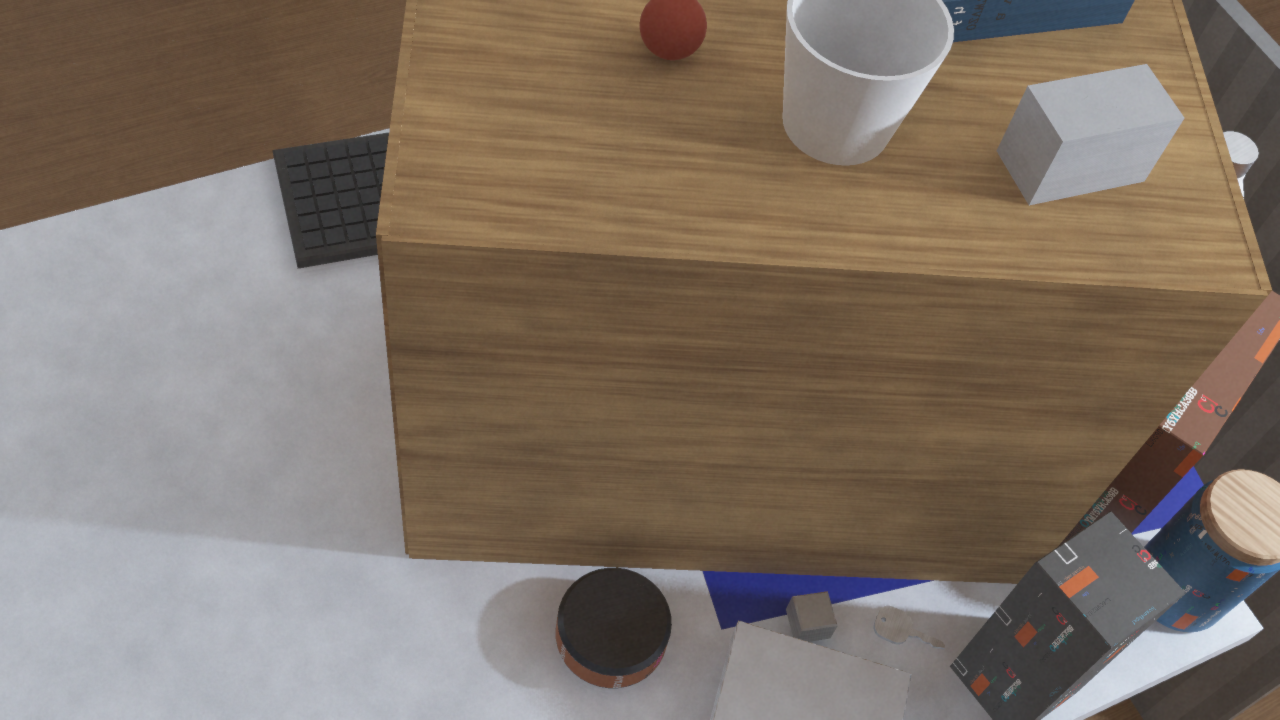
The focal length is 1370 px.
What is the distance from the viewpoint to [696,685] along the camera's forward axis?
1025 mm

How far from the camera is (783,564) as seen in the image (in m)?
1.07

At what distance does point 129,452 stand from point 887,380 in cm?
60.7

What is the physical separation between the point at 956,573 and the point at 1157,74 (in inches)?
16.56

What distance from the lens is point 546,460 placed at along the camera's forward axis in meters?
0.93

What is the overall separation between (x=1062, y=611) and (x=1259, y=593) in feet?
2.38

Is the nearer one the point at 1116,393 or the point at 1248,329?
the point at 1116,393

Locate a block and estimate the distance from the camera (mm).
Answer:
(1088,133), 745 mm

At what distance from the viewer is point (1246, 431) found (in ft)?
4.71

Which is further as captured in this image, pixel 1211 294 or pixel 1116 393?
pixel 1116 393

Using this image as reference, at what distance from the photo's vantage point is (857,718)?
0.99 meters

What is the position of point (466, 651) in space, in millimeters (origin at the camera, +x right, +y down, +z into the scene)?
(-129, 217, 1021)

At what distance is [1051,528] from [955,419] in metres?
0.19

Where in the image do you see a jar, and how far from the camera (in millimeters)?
(1220, 547), 991 millimeters

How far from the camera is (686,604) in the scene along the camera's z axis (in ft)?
3.48

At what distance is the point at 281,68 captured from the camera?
7.305 feet

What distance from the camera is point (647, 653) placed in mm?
998

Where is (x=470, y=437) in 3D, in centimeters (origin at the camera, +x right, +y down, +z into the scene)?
(-11.1, 5.1, 89.9)
